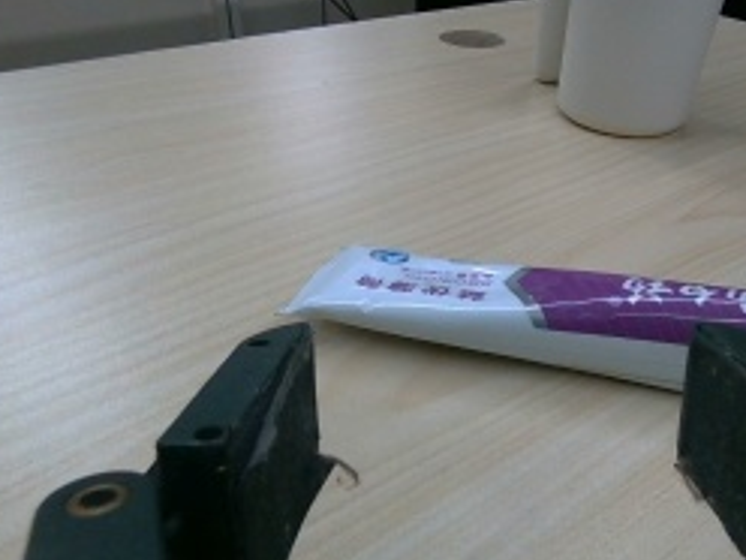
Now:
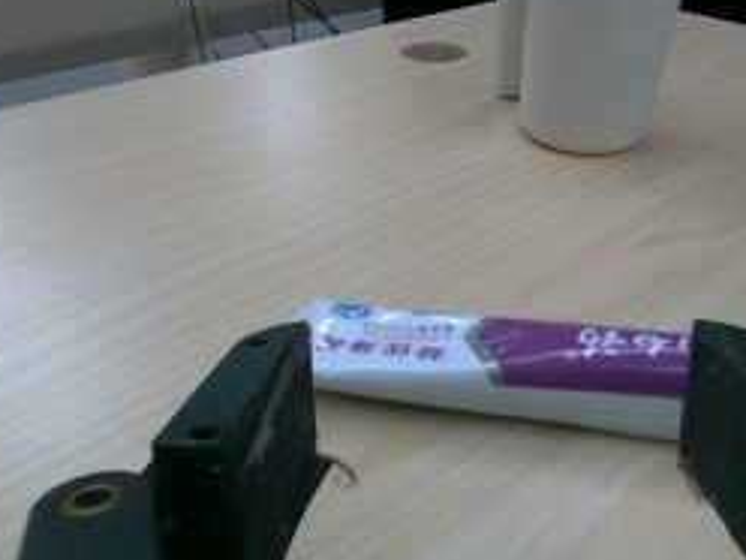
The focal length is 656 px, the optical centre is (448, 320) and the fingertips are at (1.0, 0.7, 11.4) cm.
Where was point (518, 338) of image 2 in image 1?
[562, 286]
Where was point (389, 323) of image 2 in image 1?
[428, 269]
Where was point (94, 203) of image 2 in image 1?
[132, 152]
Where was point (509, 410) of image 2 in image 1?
[550, 358]
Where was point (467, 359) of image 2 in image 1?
[509, 302]
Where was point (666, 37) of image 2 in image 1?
[705, 38]
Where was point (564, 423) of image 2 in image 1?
[605, 374]
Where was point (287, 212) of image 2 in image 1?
[324, 171]
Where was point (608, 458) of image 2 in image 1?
[648, 412]
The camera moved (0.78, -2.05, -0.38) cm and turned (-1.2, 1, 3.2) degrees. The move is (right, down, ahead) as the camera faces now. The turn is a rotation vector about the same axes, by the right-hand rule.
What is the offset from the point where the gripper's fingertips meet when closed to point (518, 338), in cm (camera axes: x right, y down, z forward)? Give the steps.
Match in image 1: (562, 286)
Lens distortion: small
Corrected for the turn = (562, 286) rotated by (1.2, -1, -3.2) degrees = (548, 266)
Shift in y = 266 − 338 = -72 px
Pixels from centre = 266 − 320 = -54 px
Depth = (focal length × move down − pixels from centre × move ahead) ÷ shift = (656 × (-2.05) − (-54) × (-0.38)) ÷ (-72) = (-1344.8 − 20.52) ÷ (-72) = -1365.32 ÷ (-72) = 19.0 cm
Right of the camera = (x − centre x) × depth ÷ focal length = (518 − 448) × 19.0 ÷ 656 = 2.0 cm
Down from the camera = (y − centre y) × depth ÷ focal length = (338 − 320) × 19.0 ÷ 656 = 0.5 cm
Offset = (right, down, depth) − fingertips = (2.0, 0.5, 19.0) − (1.0, 0.7, 11.4) = (1.0, -0.2, 7.6) cm
Would the fingertips close on that exact spot? no
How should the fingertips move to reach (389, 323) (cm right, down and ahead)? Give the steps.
Match in image 1: (428, 269)
Lens distortion: small
Corrected for the turn = (428, 269) rotated by (1.2, -1, -3.2) degrees = (413, 257)
Shift in y = 257 − 323 = -66 px
Pixels from centre = 257 − 320 = -63 px
Depth = (focal length × move down − pixels from centre × move ahead) ÷ shift = (656 × (-2.05) − (-63) × (-0.38)) ÷ (-66) = (-1344.8 − 23.94) ÷ (-66) = -1368.74 ÷ (-66) = 20.7 cm
Right of the camera = (x − centre x) × depth ÷ focal length = (389 − 448) × 20.7 ÷ 656 = -1.9 cm
Down from the camera = (y − centre y) × depth ÷ focal length = (323 − 320) × 20.7 ÷ 656 = 0.1 cm
Offset = (right, down, depth) − fingertips = (-1.9, 0.1, 20.7) − (1.0, 0.7, 11.4) = (-2.9, -0.6, 9.3) cm
Would the fingertips close on that exact spot? no
